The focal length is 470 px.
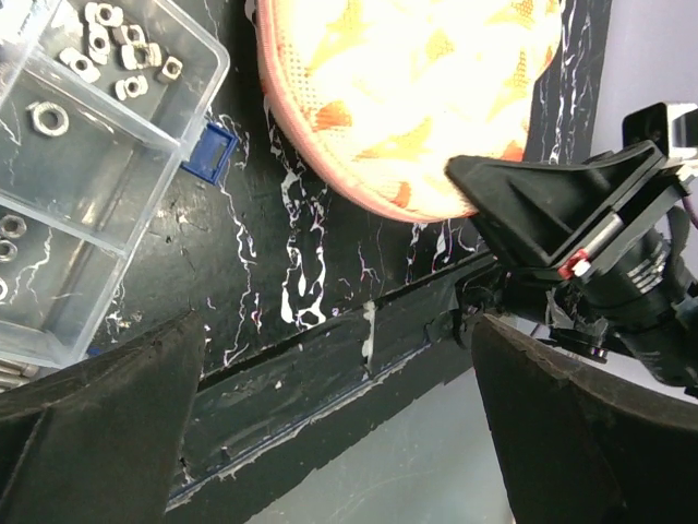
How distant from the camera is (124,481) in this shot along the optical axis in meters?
0.096

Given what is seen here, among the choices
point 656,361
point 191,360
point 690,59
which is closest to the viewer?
point 191,360

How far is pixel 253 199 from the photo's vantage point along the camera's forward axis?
0.923 feet

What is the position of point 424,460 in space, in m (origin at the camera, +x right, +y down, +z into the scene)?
(0.082, 0.216, 0.511)

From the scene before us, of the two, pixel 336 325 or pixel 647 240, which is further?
pixel 336 325

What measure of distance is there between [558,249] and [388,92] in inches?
5.19

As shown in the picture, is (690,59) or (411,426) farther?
(690,59)

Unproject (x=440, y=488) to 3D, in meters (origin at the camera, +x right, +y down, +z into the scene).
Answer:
(0.108, 0.269, 0.555)

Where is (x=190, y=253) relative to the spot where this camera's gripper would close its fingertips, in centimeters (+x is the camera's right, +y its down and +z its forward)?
(-8.4, -2.4, 11.0)

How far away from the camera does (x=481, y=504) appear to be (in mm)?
667

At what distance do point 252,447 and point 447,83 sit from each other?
27.1 centimetres

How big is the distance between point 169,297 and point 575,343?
1.259ft

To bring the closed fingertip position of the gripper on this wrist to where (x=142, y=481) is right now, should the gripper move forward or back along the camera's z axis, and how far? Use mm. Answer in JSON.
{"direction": "back", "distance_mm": 46}

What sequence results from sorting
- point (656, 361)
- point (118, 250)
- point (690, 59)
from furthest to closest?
point (690, 59), point (656, 361), point (118, 250)

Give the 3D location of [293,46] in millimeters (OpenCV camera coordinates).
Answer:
(-27, -106, 232)

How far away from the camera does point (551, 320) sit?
18.99 inches

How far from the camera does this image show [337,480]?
0.407 metres

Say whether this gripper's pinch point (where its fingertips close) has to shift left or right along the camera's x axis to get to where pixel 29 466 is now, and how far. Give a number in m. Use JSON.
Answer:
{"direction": "left", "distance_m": 0.042}

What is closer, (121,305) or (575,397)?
(575,397)

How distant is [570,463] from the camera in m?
0.086

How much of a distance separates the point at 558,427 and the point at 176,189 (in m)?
0.215

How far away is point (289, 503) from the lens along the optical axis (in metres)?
0.367

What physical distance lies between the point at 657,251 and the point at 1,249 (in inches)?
13.15

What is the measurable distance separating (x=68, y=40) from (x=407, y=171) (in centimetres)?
17.3

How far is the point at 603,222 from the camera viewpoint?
0.858 ft

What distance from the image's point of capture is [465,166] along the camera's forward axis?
27.2 cm

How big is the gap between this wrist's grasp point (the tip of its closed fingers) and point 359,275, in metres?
0.217
